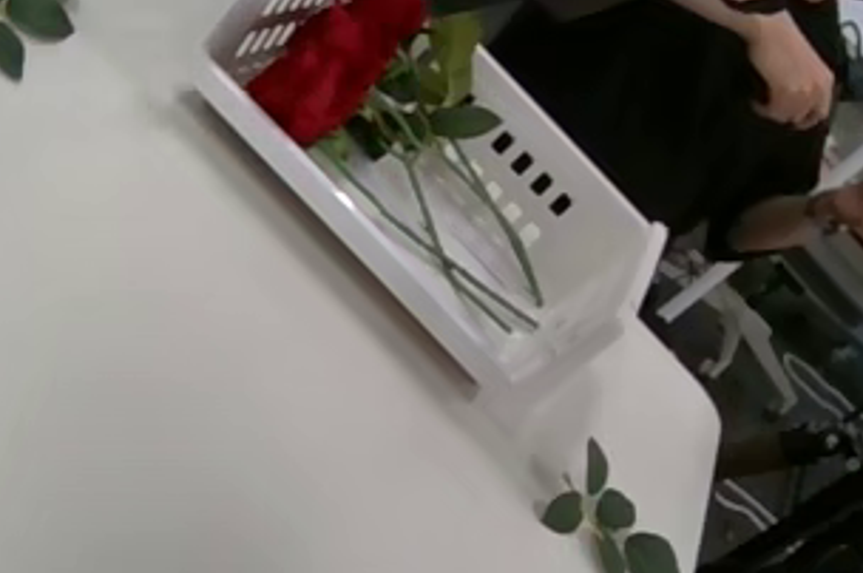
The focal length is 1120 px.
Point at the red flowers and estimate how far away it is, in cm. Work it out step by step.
Location: (339, 52)
Edge pixels: (318, 15), (381, 72)
Apparent size = √((381 − 318)² + (72 − 15)²) = 85 px
Physical size ≈ 6.4 cm
Depth = focal length × physical size ÷ apparent size = 1120 × 6.4 ÷ 85 = 84.3 cm
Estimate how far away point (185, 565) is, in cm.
51.8
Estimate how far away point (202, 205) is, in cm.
72.1
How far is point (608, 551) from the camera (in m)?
0.785
